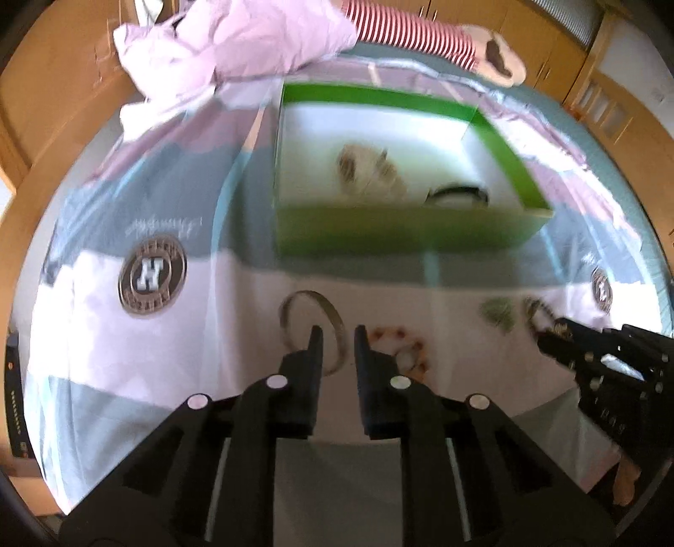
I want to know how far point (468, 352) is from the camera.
199 millimetres

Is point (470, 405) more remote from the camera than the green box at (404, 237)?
No

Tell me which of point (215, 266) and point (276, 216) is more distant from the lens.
Point (215, 266)

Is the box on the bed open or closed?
The box is open at the top, so its contents are visible.

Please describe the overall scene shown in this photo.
A black gripper is positioned over a bed covered with a patterned sheet in grey-blue, white and pale pink tones. An open box with green edges and a white interior rests on the bed with a few items inside, and several ring-shaped accessories lie on the sheet nearby. Pink fabric, a red-and-white striped item and wooden furniture are visible in the background.

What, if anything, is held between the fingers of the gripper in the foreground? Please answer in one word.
Nothing

